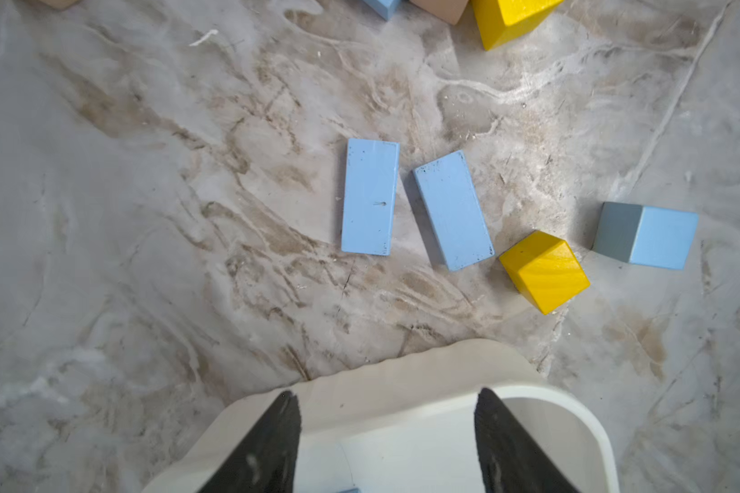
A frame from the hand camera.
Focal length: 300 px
Query: camera frame: the location of the yellow cube near (542, 266) relative to the light blue building block near (644, 236), as left/right, up/down, forward/back distances? (Unit: mm)
Result: left by 52 mm, down by 15 mm and forward by 4 mm
Query: Can you confirm whether the light blue building block near (644, 236) is wider than 10 mm?
Result: yes
